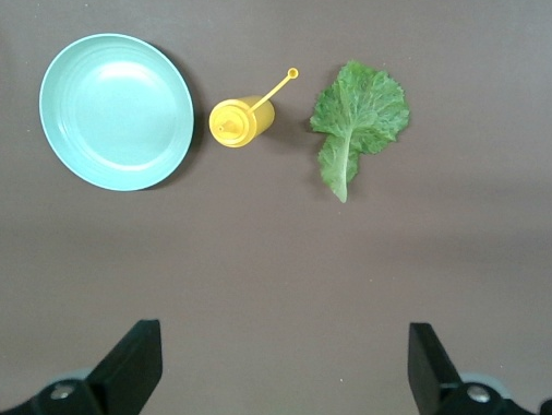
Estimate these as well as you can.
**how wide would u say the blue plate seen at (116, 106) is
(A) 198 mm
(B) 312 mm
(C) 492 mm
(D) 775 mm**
A

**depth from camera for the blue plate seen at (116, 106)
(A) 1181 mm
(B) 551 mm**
B

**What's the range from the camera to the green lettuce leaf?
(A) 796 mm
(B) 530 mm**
B

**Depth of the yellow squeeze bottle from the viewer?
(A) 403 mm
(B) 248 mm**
A

